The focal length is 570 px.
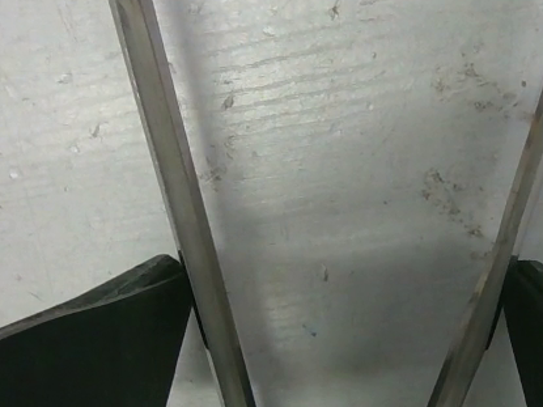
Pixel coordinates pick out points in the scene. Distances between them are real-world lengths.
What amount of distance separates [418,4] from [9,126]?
0.113 metres

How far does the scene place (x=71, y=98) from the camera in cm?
15.9

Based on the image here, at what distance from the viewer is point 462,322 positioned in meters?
0.147

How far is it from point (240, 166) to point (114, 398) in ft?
0.220

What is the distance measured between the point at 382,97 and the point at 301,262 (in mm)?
49

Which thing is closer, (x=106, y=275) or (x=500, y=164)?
(x=500, y=164)

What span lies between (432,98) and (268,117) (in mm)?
43

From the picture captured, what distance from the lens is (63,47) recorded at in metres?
0.158

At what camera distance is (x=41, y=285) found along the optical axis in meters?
0.168

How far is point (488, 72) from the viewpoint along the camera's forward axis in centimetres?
13.8

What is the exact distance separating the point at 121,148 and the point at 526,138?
4.20 inches

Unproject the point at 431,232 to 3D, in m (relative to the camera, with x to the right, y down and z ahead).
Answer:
(0.042, 0.008, 0.146)

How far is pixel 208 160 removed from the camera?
0.155m

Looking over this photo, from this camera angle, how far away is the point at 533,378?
0.383 ft

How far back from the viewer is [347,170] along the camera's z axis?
14.8 cm

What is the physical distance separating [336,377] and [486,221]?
59mm

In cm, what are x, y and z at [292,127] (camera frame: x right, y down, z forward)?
(0.6, -2.0, 14.9)

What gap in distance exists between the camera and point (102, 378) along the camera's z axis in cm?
10.3

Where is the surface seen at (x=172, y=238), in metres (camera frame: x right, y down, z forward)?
(-0.026, 0.009, 0.159)
